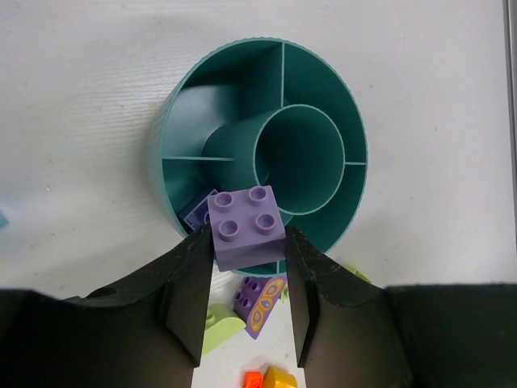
Query: From the wrist camera view, how far is the purple brick at column 248, row 232 from the fingertips? Reply in plain English.
Result: 0.9 cm from the fingertips.
